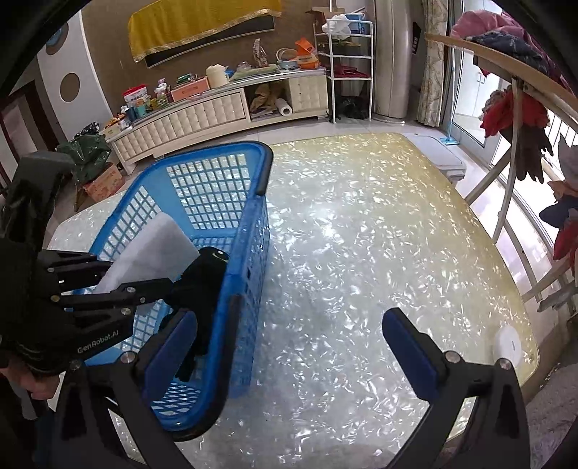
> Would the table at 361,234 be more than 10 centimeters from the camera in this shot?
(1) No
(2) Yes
(2)
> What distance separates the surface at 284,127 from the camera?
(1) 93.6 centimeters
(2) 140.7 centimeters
(2)
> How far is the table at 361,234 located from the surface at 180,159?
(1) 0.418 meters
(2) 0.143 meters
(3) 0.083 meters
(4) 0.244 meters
(4)
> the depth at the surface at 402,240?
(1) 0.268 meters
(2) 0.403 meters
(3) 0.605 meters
(1)
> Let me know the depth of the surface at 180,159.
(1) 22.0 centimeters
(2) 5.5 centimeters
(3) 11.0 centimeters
(1)
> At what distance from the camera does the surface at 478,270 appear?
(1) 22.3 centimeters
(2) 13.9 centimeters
(1)
